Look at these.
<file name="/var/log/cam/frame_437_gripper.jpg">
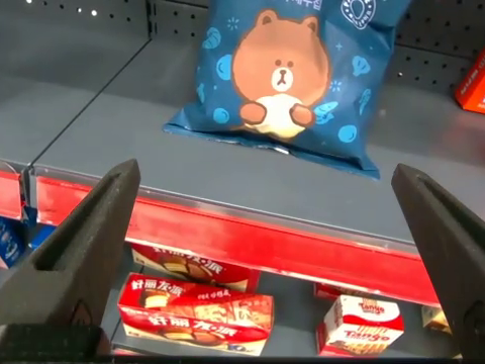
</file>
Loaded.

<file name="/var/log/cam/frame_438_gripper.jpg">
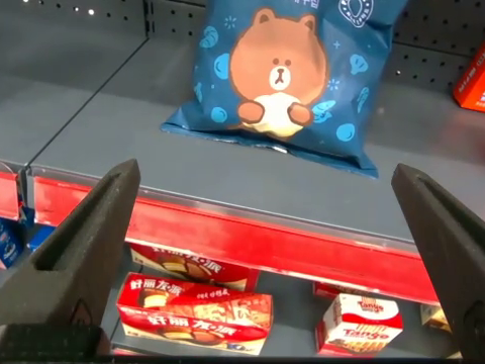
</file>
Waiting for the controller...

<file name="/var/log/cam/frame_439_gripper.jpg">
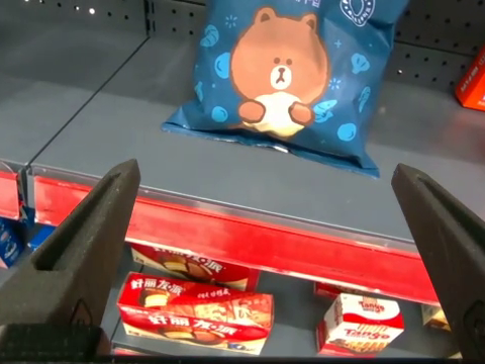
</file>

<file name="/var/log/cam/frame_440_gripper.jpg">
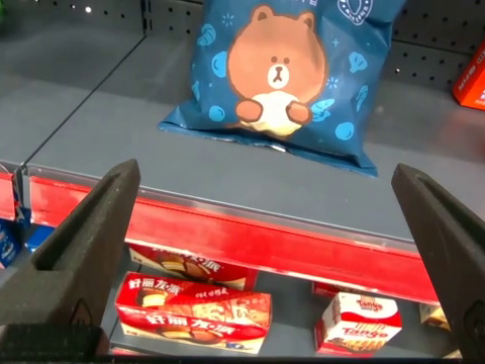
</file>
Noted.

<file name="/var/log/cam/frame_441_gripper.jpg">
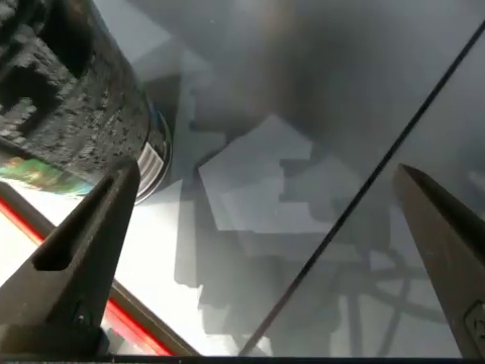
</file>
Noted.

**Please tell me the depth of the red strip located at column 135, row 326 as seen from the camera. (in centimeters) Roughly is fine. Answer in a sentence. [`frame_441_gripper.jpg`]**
The depth is 17 cm.

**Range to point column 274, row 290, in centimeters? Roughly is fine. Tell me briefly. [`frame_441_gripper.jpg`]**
Maybe 18 cm.

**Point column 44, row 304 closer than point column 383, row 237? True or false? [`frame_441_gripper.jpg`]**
true

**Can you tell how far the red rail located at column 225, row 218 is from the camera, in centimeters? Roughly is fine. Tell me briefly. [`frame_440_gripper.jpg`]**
Around 26 cm.

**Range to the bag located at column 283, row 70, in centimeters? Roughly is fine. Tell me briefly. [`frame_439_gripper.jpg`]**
27 cm, roughly.

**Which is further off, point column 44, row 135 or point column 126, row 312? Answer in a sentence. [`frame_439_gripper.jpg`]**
Point column 126, row 312 is more distant.

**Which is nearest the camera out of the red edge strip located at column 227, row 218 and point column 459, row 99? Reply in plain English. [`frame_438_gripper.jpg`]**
The red edge strip located at column 227, row 218, by the look of it.

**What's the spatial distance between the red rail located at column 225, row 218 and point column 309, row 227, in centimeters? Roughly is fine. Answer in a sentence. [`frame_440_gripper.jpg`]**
That's roughly 7 cm.

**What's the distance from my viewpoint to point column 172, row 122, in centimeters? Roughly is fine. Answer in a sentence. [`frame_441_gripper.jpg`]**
I'd say 20 cm.

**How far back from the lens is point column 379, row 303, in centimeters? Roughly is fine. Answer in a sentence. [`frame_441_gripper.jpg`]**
I'd estimate 18 cm.

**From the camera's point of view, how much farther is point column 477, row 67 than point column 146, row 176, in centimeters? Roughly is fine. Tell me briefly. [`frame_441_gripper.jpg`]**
6 cm farther.

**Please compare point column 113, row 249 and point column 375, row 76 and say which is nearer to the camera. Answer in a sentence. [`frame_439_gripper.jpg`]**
Pretty sure it's point column 113, row 249.

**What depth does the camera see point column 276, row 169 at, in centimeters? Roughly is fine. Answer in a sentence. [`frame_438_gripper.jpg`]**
Its depth is about 30 cm.

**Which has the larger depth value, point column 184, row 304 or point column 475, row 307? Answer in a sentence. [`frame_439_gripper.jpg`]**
The farther one is point column 184, row 304.

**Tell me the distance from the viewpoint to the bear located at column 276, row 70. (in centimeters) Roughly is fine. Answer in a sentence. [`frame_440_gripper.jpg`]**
I'd estimate 27 cm.

